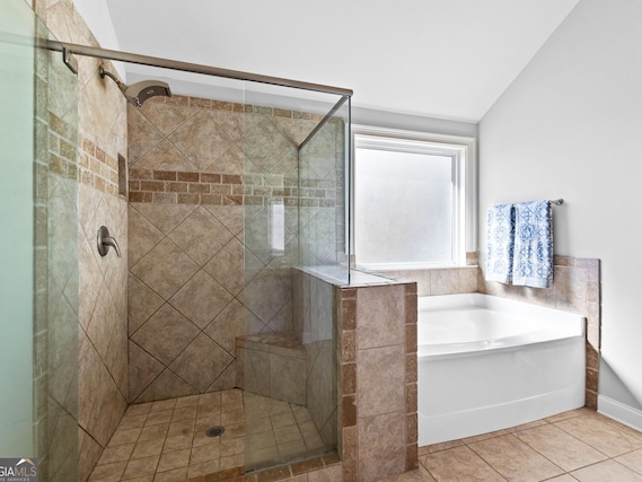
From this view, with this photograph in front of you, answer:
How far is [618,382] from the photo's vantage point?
1.94 metres

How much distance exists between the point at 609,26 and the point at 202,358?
3.41 m

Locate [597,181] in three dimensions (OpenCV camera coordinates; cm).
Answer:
(175, -38, 205)

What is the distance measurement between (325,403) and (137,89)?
66.5 inches

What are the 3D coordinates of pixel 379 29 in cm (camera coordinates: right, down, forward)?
(39, -139, 216)

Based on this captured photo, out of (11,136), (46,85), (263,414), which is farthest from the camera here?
(263,414)

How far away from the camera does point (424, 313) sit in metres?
2.77

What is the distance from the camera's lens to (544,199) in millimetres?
2419

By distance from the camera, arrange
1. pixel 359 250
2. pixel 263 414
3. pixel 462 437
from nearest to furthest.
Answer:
pixel 263 414 < pixel 462 437 < pixel 359 250

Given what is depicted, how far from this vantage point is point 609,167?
1.98 metres

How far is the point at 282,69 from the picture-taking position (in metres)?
2.33

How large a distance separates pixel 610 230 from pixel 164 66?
259 centimetres

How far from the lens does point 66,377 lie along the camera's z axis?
4.23 ft

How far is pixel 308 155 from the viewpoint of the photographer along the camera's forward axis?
61.4 inches

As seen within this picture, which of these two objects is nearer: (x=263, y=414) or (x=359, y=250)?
(x=263, y=414)

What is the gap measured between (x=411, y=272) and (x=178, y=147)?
2.06 metres

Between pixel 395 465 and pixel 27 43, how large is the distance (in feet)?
7.02

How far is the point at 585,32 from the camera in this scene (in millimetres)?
2130

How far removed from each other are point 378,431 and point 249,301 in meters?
0.83

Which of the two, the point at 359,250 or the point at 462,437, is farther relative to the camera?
the point at 359,250

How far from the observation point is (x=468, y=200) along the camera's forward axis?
3046 mm

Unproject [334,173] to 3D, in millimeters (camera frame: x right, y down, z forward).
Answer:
(69, -339, 1643)

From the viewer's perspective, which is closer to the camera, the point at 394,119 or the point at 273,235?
the point at 273,235
